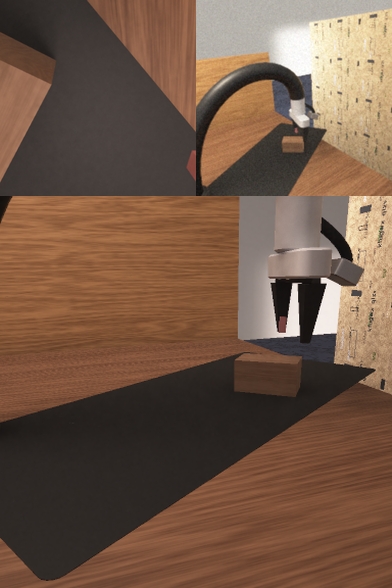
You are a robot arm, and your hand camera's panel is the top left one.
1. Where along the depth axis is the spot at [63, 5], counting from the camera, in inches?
Somewhere near 5.7 inches.
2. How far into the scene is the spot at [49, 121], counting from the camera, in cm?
Roughly 18.2 centimetres.
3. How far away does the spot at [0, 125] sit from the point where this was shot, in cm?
About 12.2 centimetres.
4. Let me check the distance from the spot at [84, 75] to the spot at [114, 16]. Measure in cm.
They're about 4.9 centimetres apart.
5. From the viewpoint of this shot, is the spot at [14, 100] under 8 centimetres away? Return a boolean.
False
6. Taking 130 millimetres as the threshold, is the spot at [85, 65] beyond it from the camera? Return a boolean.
True
